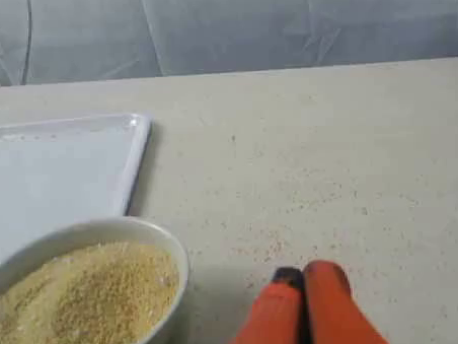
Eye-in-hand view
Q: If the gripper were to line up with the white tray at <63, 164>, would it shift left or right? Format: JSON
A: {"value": "left"}
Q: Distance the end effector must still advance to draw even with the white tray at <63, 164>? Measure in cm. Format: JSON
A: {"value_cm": 37.2}
